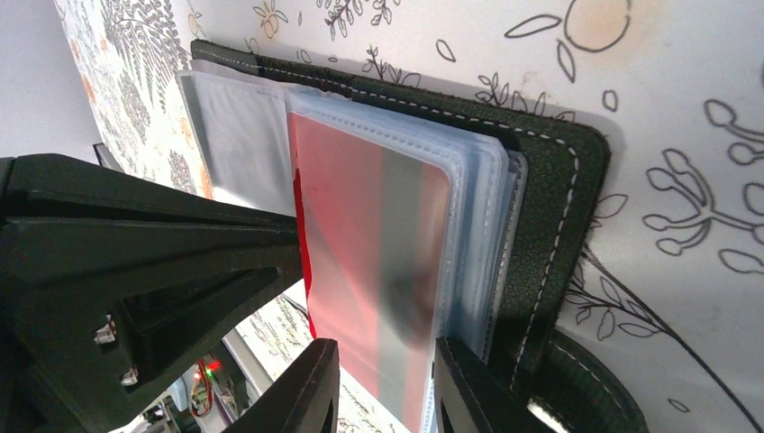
forward reach from the jaw tips to the red VIP card at pixel (372, 194): 1.0 cm.
left or right from the gripper to the card holder at pixel (560, 146): Right.
sideways and up-down end effector shift to the red VIP card at pixel (372, 194): 0.5 cm left, 3.9 cm up.
